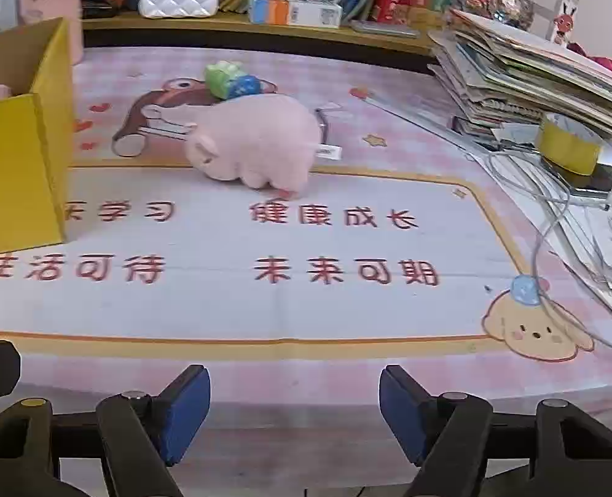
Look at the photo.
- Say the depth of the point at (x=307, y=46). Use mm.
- ~714 millimetres
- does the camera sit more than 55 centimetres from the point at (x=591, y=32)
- yes
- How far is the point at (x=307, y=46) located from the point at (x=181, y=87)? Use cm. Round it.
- ~27 centimetres
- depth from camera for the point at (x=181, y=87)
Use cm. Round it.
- ~55 centimetres
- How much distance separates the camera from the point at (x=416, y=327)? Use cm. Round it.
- ~30 centimetres
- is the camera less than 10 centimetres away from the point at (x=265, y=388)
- no
